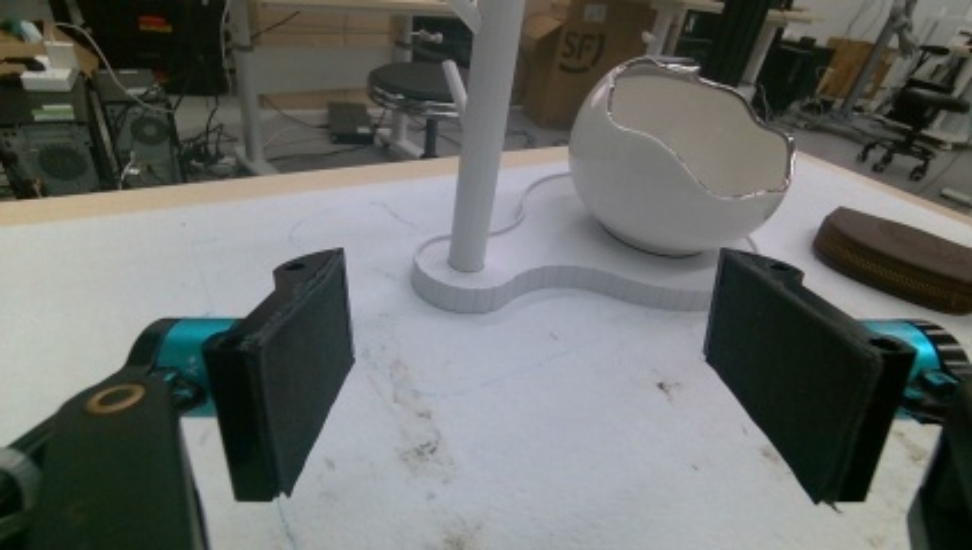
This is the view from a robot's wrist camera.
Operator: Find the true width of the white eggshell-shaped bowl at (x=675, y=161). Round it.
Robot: Something like 13 centimetres.
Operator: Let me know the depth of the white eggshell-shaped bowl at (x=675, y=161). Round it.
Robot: Roughly 26 centimetres from the viewpoint.
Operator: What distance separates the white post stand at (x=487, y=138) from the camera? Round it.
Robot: Maybe 24 centimetres.
